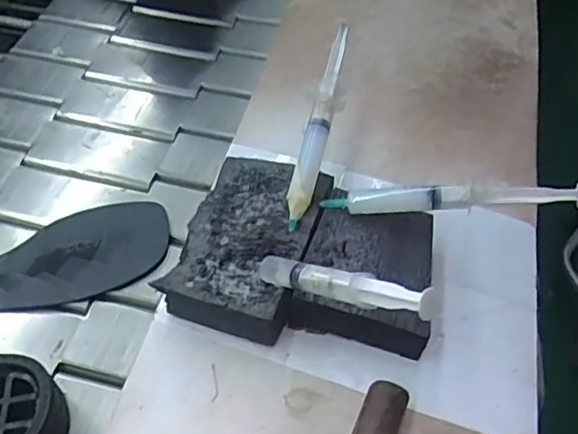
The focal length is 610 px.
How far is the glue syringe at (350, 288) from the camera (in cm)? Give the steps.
Edges: (258, 270), (438, 305)
Real span: about 10.4 cm
Apparent span = sqrt((438 - 258)^2 + (305 - 270)^2) = 183 px
Depth = focal length * real span / apparent span = 610 * 10.4 / 183 = 34.7 cm
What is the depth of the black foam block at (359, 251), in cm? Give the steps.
Edges: (409, 212), (409, 358)
Real span: about 9.8 cm
Apparent span = 358 - 212 = 146 px
Depth = focal length * real span / apparent span = 610 * 9.8 / 146 = 40.9 cm
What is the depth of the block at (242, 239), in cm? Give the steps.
Edges: (267, 162), (208, 327)
Real span: about 12.2 cm
Apparent span = sqrt((267 - 208)^2 + (327 - 162)^2) = 175 px
Depth = focal length * real span / apparent span = 610 * 12.2 / 175 = 42.5 cm
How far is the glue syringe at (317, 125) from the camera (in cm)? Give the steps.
Edges: (344, 21), (294, 229)
Real span: about 15.4 cm
Apparent span = sqrt((344 - 294)^2 + (229 - 21)^2) = 214 px
Depth = focal length * real span / apparent span = 610 * 15.4 / 214 = 43.9 cm
